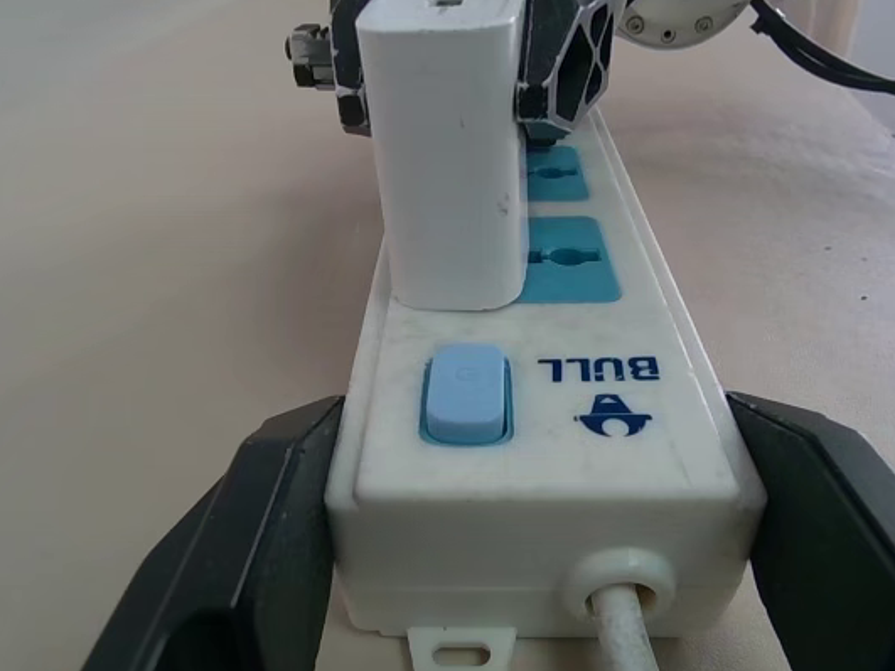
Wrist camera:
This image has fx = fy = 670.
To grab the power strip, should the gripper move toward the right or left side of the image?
right
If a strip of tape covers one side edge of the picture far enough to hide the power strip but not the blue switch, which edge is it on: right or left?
right
